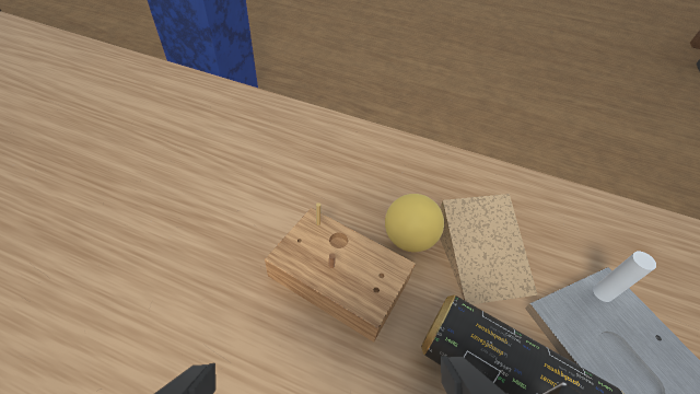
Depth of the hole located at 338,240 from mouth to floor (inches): 0.3 inches
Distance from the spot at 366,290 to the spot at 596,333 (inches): 7.9 inches
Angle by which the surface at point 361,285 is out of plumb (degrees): 90 deg
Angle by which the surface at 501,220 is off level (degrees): 22 deg
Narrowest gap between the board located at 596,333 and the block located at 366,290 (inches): 4.2 inches
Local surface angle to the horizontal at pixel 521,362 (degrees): 13 deg
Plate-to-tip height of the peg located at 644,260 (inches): 2.3 inches
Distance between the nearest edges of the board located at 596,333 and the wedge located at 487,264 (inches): 0.2 inches
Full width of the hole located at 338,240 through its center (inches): 0.7 inches
